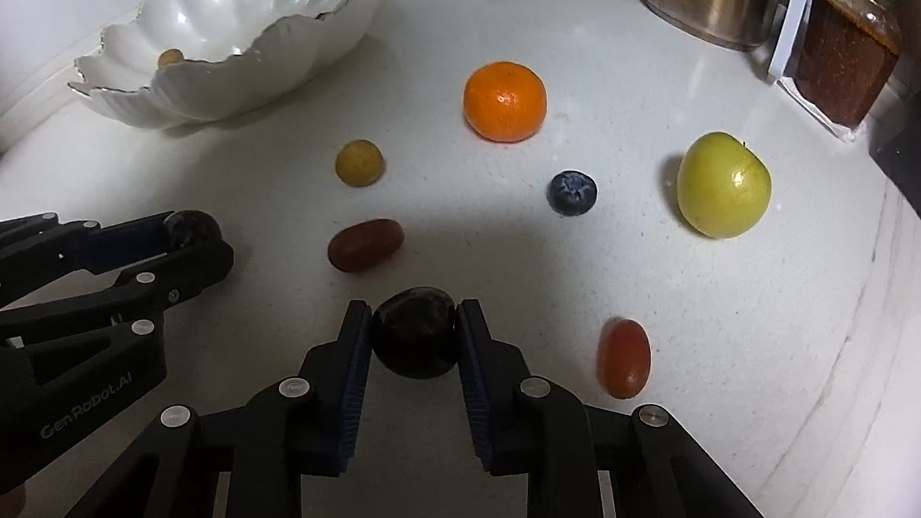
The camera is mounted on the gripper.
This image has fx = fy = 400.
Which side of centre, right or left, is the only one the part of the scalloped bowl seen at (238, 60) is absent from?
right

Suppose the image is cut in two down the middle and only the right piece is saved. Is the part of the scalloped bowl seen at (238, 60) in the saved piece?
no

